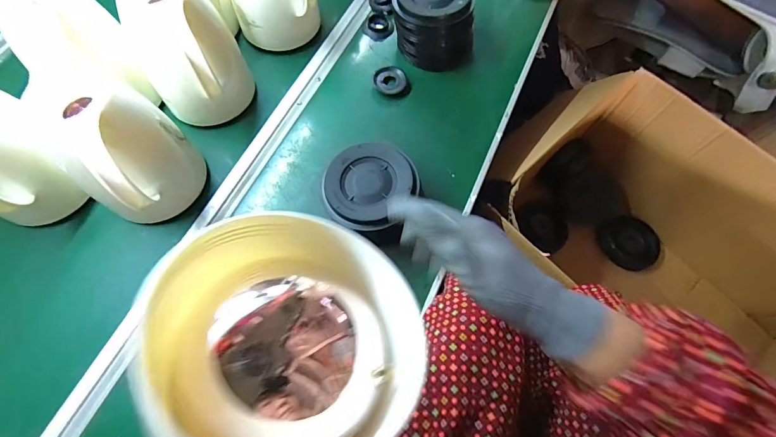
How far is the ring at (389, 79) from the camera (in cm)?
67.5
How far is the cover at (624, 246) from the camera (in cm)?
97.9
